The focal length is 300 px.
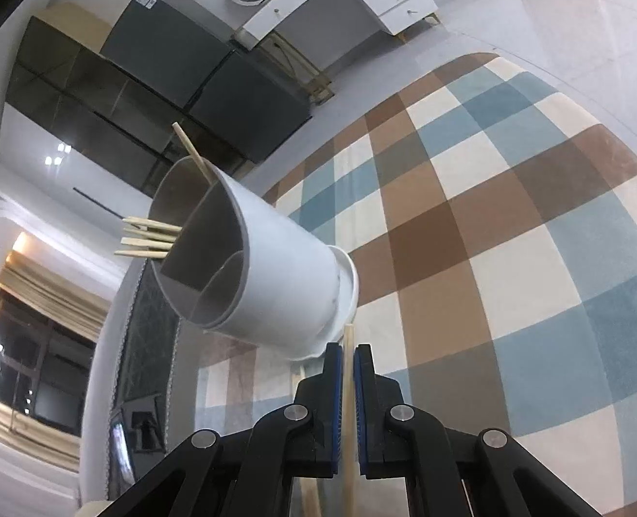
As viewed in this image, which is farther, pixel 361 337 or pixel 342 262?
pixel 342 262

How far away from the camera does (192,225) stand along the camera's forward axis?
8.57 inches

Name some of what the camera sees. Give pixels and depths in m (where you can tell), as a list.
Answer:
- checked rug (510, 240): 0.177 m
- curtained window (25, 351)

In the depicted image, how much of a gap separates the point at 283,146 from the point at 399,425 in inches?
73.01

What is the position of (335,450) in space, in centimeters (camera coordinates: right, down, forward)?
(0.4, 5.1, 6.8)

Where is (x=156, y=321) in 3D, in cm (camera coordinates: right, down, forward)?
(-51.4, 18.7, 82.8)

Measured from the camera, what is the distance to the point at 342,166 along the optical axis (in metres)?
0.388

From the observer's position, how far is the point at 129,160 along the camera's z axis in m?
1.821

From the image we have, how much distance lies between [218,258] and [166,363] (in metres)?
0.733

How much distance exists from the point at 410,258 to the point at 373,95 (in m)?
1.319

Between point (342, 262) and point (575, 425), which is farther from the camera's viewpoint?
point (342, 262)

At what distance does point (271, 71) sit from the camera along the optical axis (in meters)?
1.541

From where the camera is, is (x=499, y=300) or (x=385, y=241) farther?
(x=385, y=241)

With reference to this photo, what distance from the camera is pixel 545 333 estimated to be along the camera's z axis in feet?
0.437

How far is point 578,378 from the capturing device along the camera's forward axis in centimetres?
10.6

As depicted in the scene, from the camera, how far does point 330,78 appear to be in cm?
187.1

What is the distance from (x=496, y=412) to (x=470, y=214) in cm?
14.8

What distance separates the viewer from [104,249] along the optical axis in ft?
7.412
